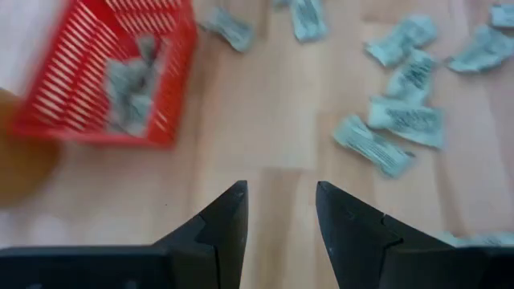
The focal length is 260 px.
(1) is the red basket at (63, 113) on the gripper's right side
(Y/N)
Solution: N.
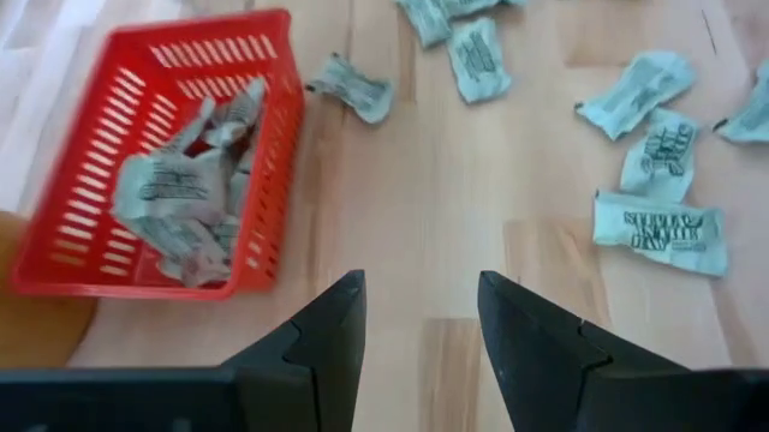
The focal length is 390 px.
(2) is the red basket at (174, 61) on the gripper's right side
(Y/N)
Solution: N.
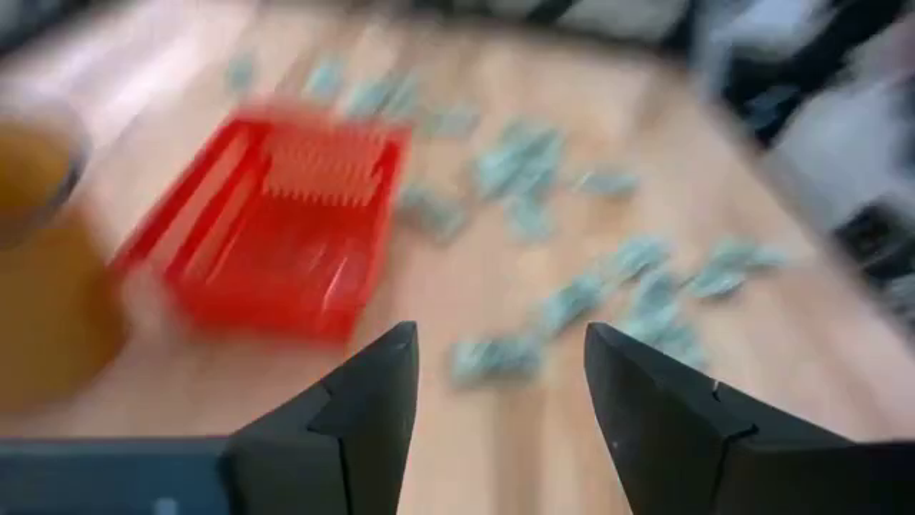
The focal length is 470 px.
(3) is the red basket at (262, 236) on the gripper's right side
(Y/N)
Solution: N.
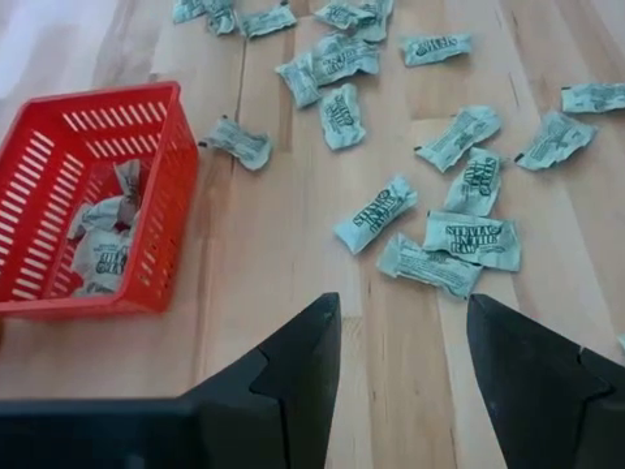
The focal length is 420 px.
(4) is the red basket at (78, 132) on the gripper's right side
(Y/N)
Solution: N.
